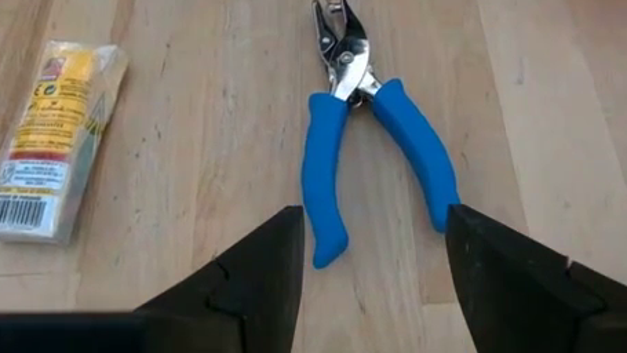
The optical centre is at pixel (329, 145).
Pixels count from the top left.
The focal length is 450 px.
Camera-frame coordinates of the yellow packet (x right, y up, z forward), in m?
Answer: -0.124, -0.024, 0.181
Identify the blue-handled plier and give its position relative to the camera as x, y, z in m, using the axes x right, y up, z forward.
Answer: 0.010, 0.028, 0.204
